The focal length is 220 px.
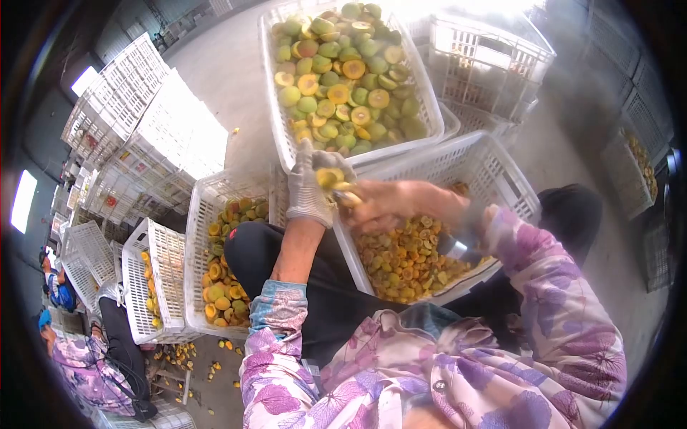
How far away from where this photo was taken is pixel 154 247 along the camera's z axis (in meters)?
0.61

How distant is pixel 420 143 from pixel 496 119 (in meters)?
0.35

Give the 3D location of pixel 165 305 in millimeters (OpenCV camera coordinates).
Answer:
(-644, 352, 518)

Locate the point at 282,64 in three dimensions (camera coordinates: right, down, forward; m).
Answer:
(-0.164, -0.358, 0.457)

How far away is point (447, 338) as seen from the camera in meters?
0.27

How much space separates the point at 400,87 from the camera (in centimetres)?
45.5

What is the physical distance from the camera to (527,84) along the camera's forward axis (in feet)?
1.16

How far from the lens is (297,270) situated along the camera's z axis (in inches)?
12.02

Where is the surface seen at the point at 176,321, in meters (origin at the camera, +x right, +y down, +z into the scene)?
(-0.614, 0.415, 0.528)

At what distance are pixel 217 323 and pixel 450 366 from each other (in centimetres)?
67.4

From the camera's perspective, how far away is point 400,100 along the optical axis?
465mm

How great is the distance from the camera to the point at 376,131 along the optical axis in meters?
0.51

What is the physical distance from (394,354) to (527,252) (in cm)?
24.5

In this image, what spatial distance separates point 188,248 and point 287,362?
0.56 m

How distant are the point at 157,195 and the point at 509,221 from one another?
4.357 feet

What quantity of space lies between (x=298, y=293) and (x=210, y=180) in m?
0.58

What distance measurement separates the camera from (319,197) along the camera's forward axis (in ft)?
1.03

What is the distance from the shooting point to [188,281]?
1.725 ft
